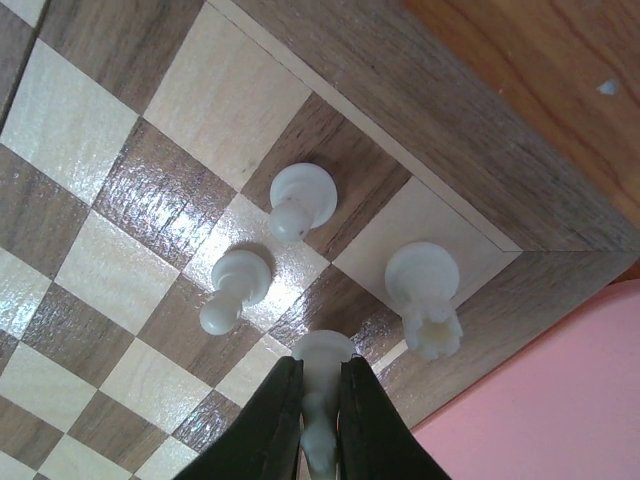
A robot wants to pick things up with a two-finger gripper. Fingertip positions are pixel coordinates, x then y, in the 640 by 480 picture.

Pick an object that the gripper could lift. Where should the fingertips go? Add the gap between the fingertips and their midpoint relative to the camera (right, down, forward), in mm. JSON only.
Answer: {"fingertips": [[273, 247], [337, 141]], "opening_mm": 30, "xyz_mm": [-4, -10, 90]}

